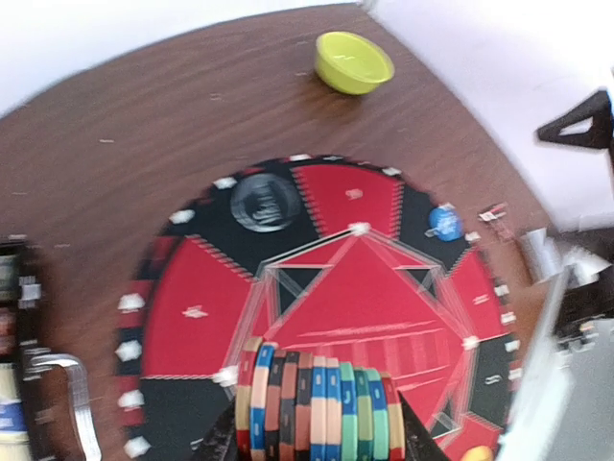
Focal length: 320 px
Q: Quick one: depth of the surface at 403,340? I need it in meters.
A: Approximately 0.331 meters.
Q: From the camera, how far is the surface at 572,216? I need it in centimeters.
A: Approximately 56.5 centimeters.
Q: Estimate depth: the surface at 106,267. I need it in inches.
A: Approximately 9.7 inches.
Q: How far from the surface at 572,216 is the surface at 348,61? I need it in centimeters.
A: Approximately 57.9 centimeters.
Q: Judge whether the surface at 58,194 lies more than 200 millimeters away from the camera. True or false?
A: True.
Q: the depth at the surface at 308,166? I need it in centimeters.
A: Approximately 36.6 centimeters.
